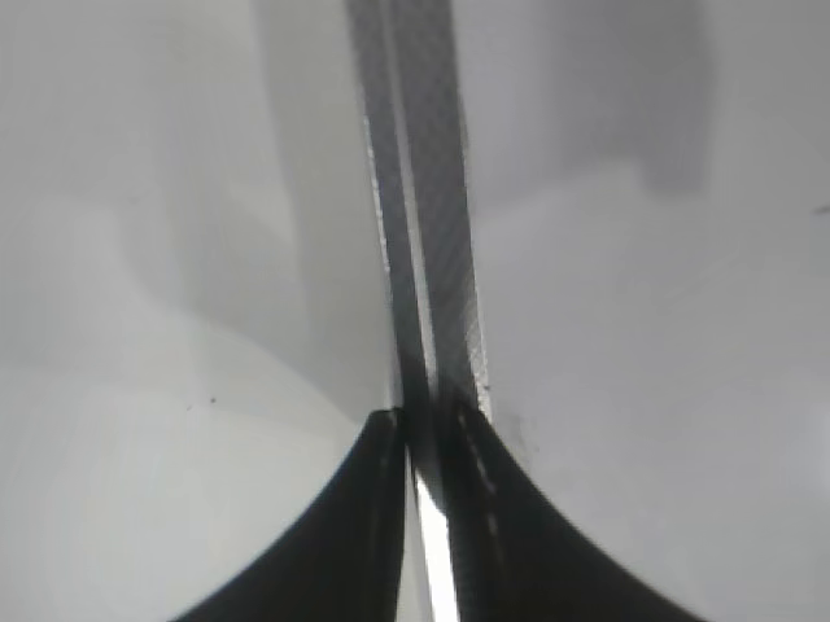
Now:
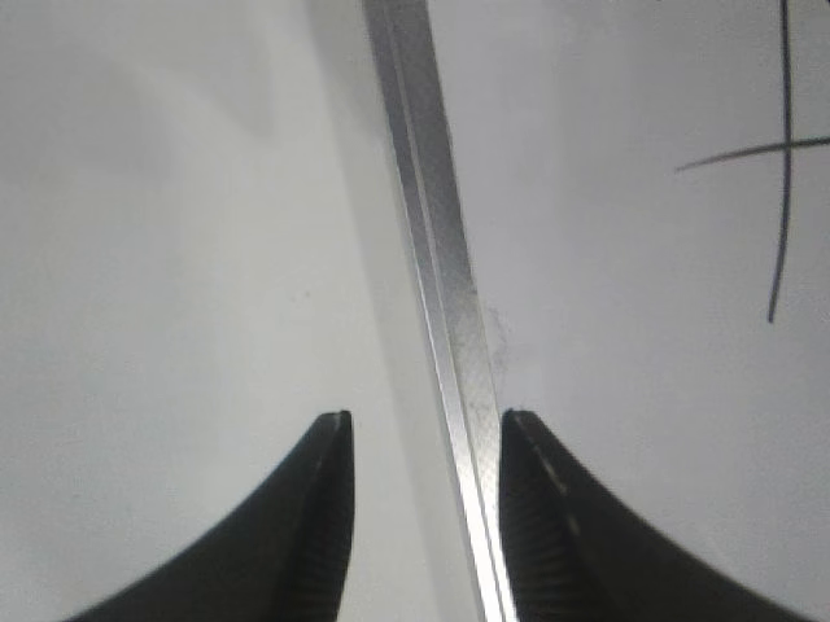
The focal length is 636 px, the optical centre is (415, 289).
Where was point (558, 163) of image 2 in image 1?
[630, 231]
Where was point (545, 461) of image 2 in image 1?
on the gripper
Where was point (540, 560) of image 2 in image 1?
on the gripper
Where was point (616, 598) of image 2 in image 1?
on the gripper
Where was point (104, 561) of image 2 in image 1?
out of view
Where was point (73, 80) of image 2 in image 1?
out of view
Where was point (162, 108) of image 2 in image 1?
out of view
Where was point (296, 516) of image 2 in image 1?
on the gripper
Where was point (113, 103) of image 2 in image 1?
out of view
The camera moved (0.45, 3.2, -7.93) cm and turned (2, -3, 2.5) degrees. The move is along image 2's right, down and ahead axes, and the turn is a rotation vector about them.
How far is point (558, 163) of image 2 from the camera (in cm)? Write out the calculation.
Match in image 1: (630, 231)
Lens distortion: small
With the camera's turn undone = (630, 231) rotated by (-2, 3, -2.5) degrees = (665, 242)
Shift in x = 665 - 558 = 107 px
Pixels from centre = 665 - 415 = 250 px
Depth = (focal length · move right - pixels from centre · move ahead) / shift = (636 · 0.45 - 250 · (-7.93)) / 107 = (286.2 - (-1982.5)) / 107 = 2268.7 / 107 = 21.2 cm
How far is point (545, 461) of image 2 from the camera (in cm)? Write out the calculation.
Match in image 1: it moves with the camera, so can't triangulate
Estimated depth ≈ 9.5 cm
